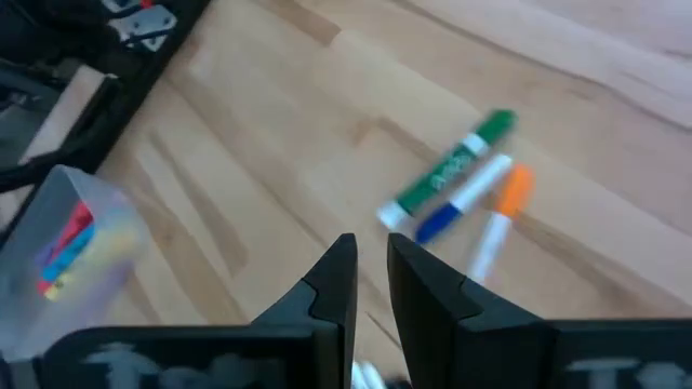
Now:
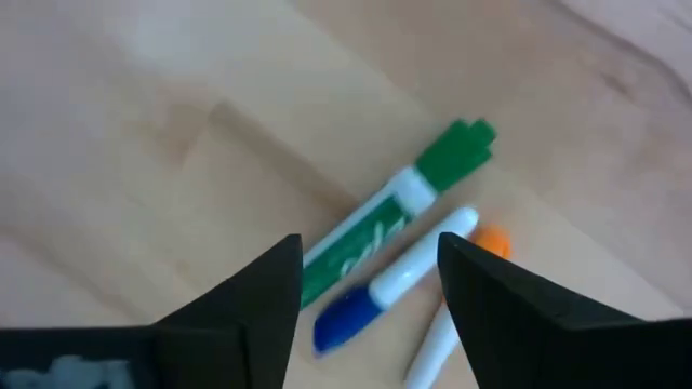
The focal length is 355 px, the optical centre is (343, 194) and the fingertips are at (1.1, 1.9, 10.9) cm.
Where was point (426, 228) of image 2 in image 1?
[484, 166]
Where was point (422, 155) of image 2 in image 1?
[479, 128]
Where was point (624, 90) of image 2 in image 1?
[589, 98]
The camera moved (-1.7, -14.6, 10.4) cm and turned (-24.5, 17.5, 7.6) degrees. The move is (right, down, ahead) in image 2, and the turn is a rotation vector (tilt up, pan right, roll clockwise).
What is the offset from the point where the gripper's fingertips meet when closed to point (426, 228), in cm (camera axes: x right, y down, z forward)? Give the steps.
Match in image 1: (484, 166)
Lens distortion: small
Without the rotation = (484, 166) rotated by (24.5, -17.5, -7.6) degrees = (363, -8)
Shift in y = -8 - 228 = -236 px
Pixels from centre = -8 - 194 = -202 px
Depth = (focal length * move down - pixels from centre * move ahead) / shift = (355 * (-14.6) - (-202) * 10.4) / (-236) = (-5183 - (-2100.8)) / (-236) = -3082.2 / (-236) = 13.1 cm
Right of the camera = (x - centre x) * depth / focal length = (426 - 343) * 13.1 / 355 = 3.1 cm
Down from the camera = (y - centre y) * depth / focal length = (228 - 194) * 13.1 / 355 = 1.3 cm
Offset = (right, down, depth) - fingertips = (3.1, 1.3, 13.1) - (1.1, 1.9, 10.9) = (2.0, -0.6, 2.2) cm
Between the fingers? no
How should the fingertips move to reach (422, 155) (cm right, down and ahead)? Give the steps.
Match in image 1: (479, 128)
Lens distortion: small
Without the rotation = (479, 128) rotated by (24.5, -17.5, -7.6) degrees = (356, -57)
Shift in y = -57 - 155 = -212 px
Pixels from centre = -57 - 194 = -251 px
Depth = (focal length * move down - pixels from centre * move ahead) / shift = (355 * (-14.6) - (-251) * 10.4) / (-212) = (-5183 - (-2610.4)) / (-212) = -2572.6 / (-212) = 12.1 cm
Right of the camera = (x - centre x) * depth / focal length = (422 - 343) * 12.1 / 355 = 2.7 cm
Down from the camera = (y - centre y) * depth / focal length = (155 - 194) * 12.1 / 355 = -1.3 cm
Offset = (right, down, depth) - fingertips = (2.7, -1.3, 12.1) - (1.1, 1.9, 10.9) = (1.6, -3.2, 1.2) cm
Between the fingers? no
